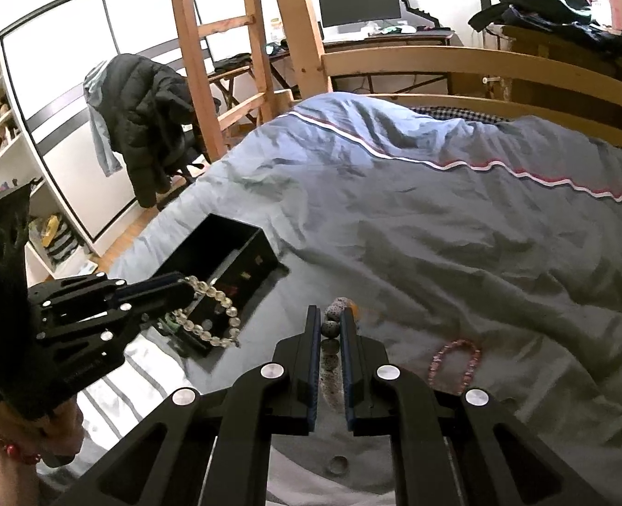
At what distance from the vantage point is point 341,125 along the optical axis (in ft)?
1.740

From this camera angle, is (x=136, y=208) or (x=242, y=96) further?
(x=242, y=96)

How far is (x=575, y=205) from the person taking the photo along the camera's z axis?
0.941ft

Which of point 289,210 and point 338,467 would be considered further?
point 289,210

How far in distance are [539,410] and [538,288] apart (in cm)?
14.3

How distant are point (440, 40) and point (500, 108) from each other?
86.8 cm

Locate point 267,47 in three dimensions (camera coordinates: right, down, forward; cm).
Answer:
(-29.1, -124.7, 141.1)

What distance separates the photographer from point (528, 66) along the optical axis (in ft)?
1.415

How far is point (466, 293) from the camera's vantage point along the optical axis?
278 mm

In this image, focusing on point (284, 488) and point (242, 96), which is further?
point (242, 96)

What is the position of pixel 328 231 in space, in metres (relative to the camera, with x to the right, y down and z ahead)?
(0.024, -0.030, 0.398)

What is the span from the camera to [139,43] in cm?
152.5

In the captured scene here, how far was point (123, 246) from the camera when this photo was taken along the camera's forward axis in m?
1.691

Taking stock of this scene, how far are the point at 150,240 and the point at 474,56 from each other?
2.712ft

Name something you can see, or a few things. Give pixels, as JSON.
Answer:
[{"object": "clear-bead bracelet", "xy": [212, 317]}]

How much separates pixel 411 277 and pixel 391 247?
46mm

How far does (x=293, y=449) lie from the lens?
0.228 m

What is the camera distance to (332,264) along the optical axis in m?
0.355
